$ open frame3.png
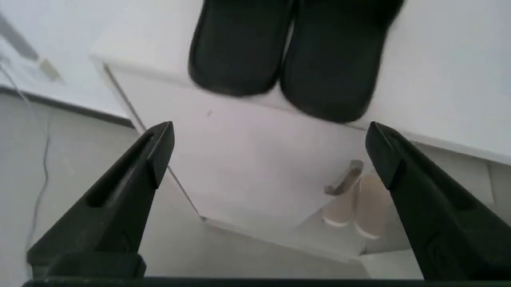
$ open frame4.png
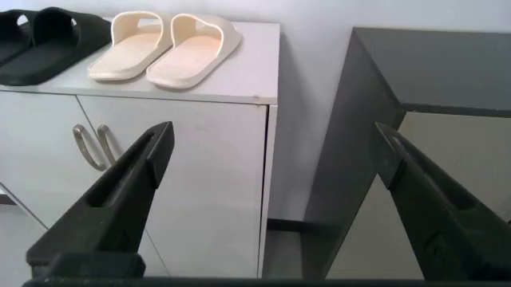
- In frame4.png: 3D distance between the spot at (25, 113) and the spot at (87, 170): 129 mm
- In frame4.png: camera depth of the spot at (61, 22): 450 mm
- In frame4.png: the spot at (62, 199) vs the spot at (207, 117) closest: The spot at (207, 117)
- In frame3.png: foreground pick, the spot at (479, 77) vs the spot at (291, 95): The spot at (291, 95)
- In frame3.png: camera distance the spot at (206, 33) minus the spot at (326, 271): -606 mm
